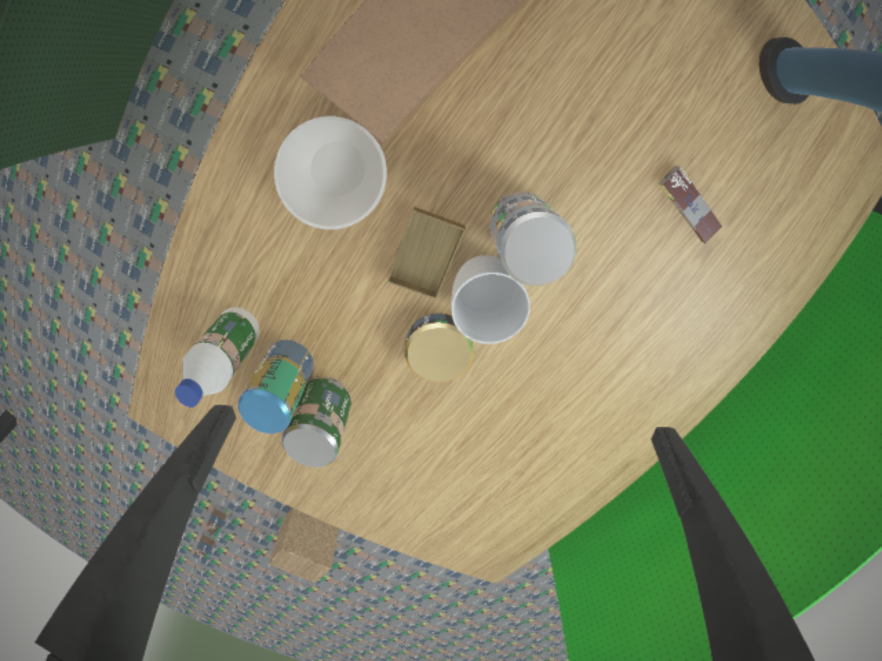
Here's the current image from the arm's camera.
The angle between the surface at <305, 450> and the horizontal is 0°.
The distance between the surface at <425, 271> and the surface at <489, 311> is 9cm.
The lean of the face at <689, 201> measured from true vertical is 90°.
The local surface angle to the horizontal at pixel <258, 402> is 1°.
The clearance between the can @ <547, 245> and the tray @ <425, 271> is 3cm.
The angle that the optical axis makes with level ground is 62°.
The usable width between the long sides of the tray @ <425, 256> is 6cm.
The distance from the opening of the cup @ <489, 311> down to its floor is 7cm.
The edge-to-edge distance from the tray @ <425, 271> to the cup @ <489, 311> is 1cm.
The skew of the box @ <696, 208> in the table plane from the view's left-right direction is 41°.
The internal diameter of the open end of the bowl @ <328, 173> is 11cm.
